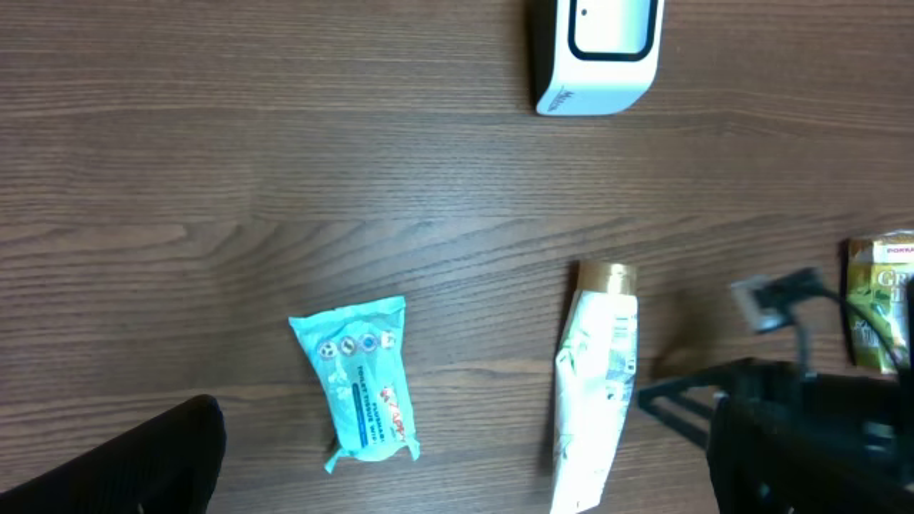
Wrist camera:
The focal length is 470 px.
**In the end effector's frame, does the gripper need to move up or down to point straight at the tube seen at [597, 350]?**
down

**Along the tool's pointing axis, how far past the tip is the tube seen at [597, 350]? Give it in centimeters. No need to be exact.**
approx. 25 centimeters

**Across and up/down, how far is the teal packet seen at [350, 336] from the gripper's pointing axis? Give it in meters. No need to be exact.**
0.08 meters left / 0.13 meters down

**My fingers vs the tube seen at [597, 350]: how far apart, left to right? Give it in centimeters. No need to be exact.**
12 centimeters right

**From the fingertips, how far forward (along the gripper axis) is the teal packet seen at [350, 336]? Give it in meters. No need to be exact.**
approx. 0.22 meters

